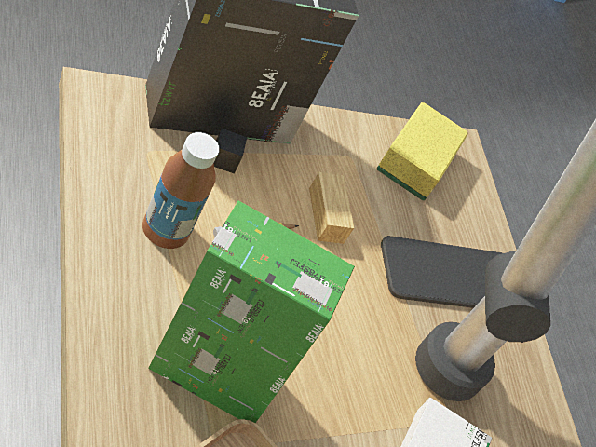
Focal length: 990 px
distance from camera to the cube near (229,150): 100.9 cm
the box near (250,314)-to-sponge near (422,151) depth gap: 34.0 cm
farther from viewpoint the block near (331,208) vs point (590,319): point (590,319)
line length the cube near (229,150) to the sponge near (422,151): 22.5 cm
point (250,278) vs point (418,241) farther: point (418,241)
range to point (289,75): 99.9 cm
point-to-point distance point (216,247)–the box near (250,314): 6.3 cm
